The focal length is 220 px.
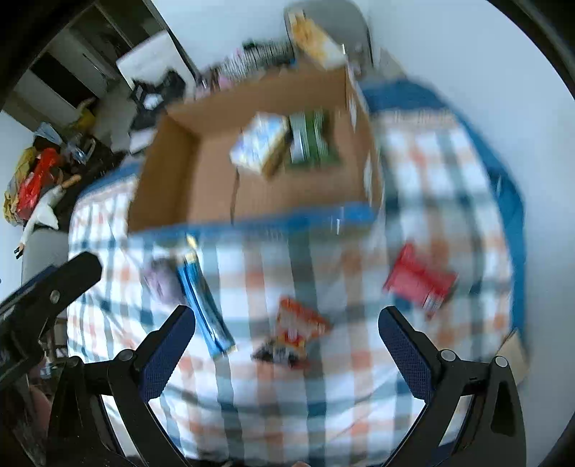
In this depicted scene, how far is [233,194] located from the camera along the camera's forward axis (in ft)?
1.14

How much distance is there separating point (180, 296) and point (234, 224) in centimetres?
18.6

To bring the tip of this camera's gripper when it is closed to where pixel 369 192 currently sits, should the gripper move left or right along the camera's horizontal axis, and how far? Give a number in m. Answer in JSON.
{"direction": "right", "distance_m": 0.100}

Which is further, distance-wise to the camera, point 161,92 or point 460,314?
point 161,92

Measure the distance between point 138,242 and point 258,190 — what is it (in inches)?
10.34

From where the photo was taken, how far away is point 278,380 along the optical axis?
0.898 ft

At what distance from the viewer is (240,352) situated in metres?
0.29

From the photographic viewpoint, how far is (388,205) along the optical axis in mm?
289

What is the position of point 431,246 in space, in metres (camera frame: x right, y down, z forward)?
(0.208, 0.004, 0.266)

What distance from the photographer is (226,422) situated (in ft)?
0.87

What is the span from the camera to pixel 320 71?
25.7 centimetres

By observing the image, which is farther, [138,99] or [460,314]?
[138,99]

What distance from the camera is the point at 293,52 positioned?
0.80 meters

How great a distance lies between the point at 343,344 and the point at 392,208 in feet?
0.66

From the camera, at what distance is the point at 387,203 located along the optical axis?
28.9 centimetres

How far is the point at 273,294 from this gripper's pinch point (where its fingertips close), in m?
0.17

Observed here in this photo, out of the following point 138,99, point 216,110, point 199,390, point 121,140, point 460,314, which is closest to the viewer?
point 460,314

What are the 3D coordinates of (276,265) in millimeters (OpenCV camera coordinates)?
(-11, 30, 308)

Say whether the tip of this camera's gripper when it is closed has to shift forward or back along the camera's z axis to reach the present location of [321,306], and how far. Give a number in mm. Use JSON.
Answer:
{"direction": "forward", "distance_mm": 157}

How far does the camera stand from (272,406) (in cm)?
26.5

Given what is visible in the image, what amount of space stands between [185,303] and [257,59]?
38.77 inches

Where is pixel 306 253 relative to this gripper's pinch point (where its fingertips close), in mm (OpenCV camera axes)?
(29, -23, 174)

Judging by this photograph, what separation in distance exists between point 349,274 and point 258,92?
12.57 inches

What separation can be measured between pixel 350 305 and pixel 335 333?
4.3 centimetres

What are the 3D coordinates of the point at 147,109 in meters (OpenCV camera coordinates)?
(-0.769, -0.751, 0.895)

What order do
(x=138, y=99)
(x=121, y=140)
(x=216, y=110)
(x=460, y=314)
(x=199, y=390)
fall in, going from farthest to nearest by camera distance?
(x=121, y=140), (x=138, y=99), (x=216, y=110), (x=199, y=390), (x=460, y=314)

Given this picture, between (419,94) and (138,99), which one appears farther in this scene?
(138,99)
